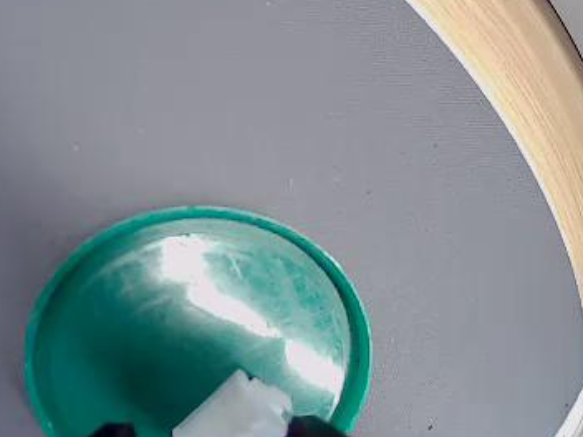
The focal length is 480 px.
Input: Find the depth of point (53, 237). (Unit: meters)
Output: 0.100 meters, roughly.
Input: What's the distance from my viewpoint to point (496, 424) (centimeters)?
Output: The camera is 13.3 centimeters from point (496, 424).
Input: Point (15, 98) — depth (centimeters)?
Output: Roughly 9.8 centimeters from the viewpoint.
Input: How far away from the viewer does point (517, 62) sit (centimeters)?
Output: Its depth is about 13.8 centimeters.
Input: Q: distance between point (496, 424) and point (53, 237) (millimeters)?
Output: 169 millimeters or so.
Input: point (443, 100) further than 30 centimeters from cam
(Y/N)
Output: N
